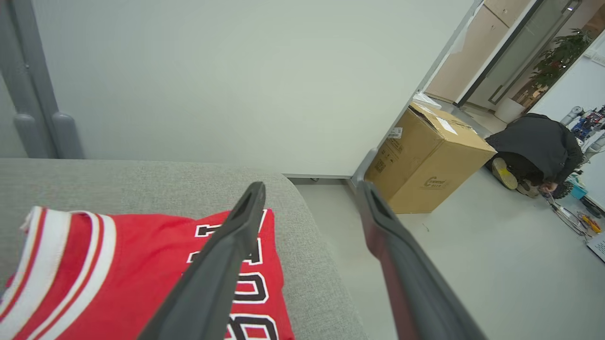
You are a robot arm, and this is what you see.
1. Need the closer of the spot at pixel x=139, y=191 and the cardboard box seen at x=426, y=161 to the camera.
The spot at pixel x=139, y=191
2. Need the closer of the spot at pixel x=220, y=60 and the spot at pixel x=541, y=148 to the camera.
The spot at pixel x=220, y=60
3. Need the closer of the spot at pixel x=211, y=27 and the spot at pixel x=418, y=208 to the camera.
The spot at pixel x=211, y=27
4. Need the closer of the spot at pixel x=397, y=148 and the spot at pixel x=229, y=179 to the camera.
The spot at pixel x=229, y=179
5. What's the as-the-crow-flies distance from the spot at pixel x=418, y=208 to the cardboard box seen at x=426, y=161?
Approximately 0.348 meters
